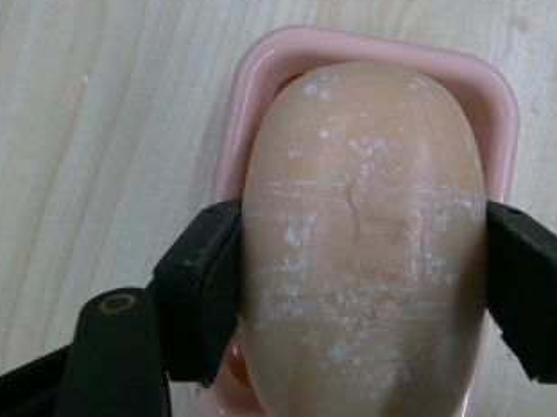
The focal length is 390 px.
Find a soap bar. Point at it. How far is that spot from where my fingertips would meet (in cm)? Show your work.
Where the fingertips would meet: at (357, 228), depth ~ 11.4 cm
Soap bar: at (364, 238), depth ~ 7.4 cm
Ahead = object depth - fingertip depth = 7.4 - 11.4 = -4.0 cm
Right of the fingertips ~ -0.2 cm
Down from the fingertips ~ 0.0 cm
Total distance = sqrt(ahead**2 + right**2 + down**2) = sqrt((-4.0)**2 + (-0.2)**2 + 0.0**2) = 4.0 cm
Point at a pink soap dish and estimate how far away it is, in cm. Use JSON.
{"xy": [299, 49], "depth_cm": 11.6}
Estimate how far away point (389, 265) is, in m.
0.074
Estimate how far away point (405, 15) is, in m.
0.144
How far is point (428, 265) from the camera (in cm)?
7.5
